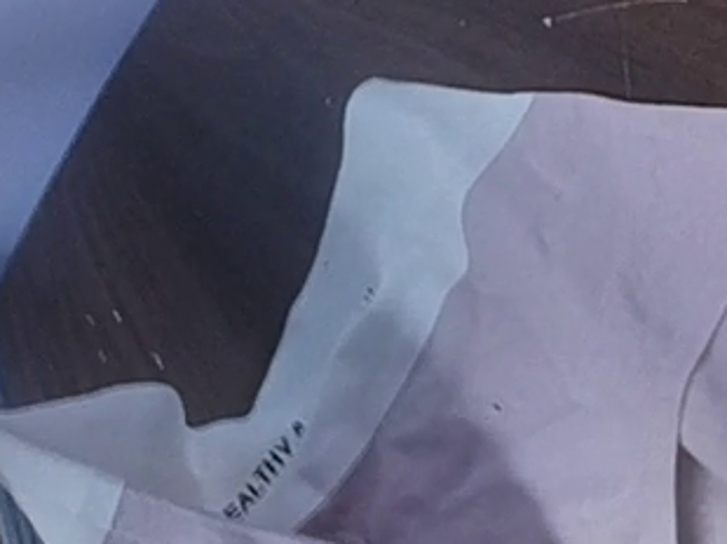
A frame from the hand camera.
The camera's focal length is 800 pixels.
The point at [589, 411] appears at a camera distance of 20 centimeters.
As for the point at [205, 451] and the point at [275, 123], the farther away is the point at [275, 123].
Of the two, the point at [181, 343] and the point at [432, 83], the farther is the point at [181, 343].
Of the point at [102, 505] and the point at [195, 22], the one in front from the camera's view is the point at [102, 505].
